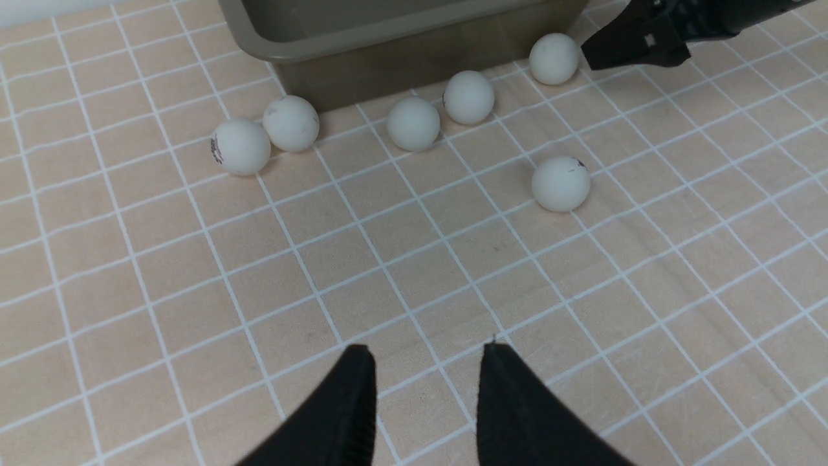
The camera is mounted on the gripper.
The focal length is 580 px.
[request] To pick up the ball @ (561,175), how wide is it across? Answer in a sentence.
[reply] The ball @ (561,175) measures 39 millimetres across.
